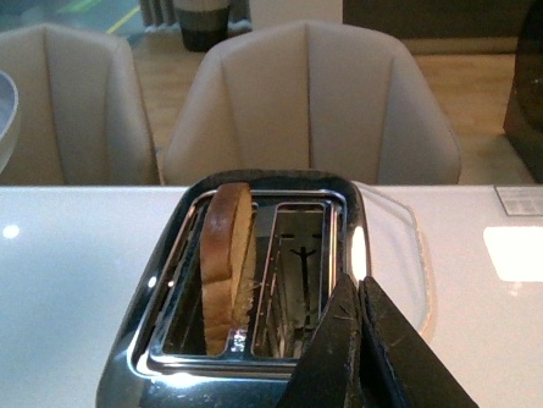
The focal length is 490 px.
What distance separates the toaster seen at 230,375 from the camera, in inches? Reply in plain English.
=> The toaster seen at 230,375 lies at roughly 10.6 in from the camera.
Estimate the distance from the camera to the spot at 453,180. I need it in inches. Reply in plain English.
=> Along the camera's viewing axis, the spot at 453,180 is 30.8 in out.
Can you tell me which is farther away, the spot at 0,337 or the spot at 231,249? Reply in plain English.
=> Between the spot at 0,337 and the spot at 231,249, the more distant from the lens is the spot at 0,337.
